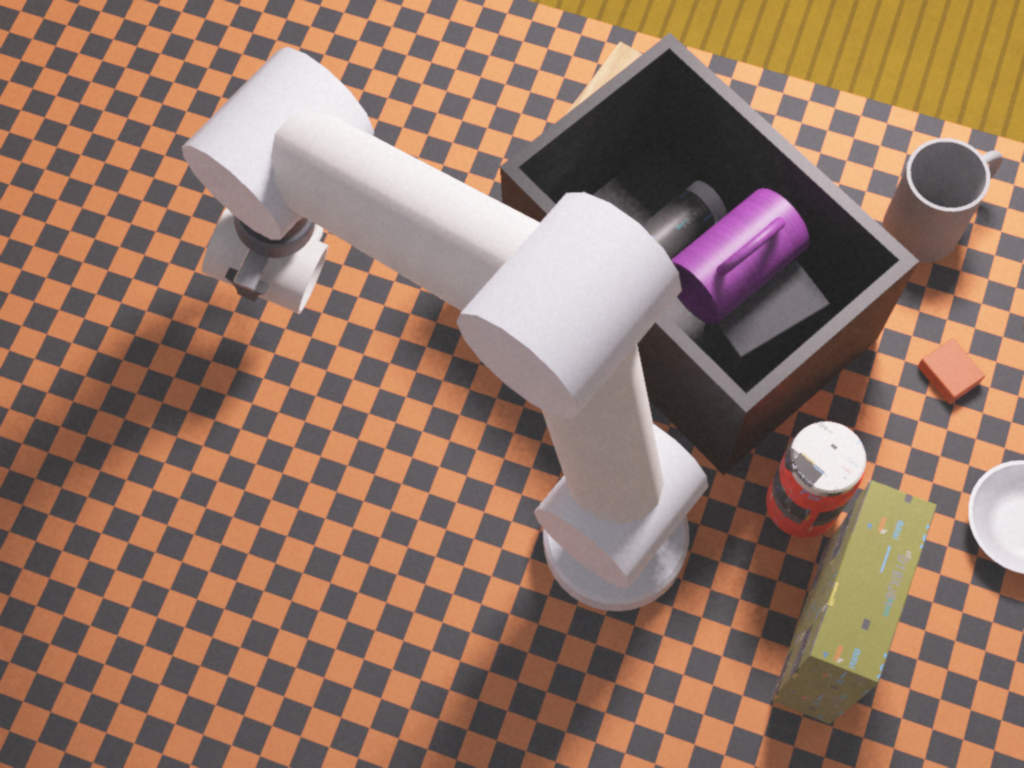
estimated 3D distance, the box at (766, 326) to the surface at (314, 19): 2 feet
depth at the jar at (816, 479): 4 feet
the jar at (816, 479) / the surface at (454, 421) distance: 1 foot
camera-to-box at (766, 326) distance: 4 feet
estimated depth of the surface at (939, 221): 4 feet
the surface at (710, 695) depth value: 4 feet
the mug at (942, 185) depth from viewpoint: 5 feet
the surface at (314, 19) distance to camera: 5 feet
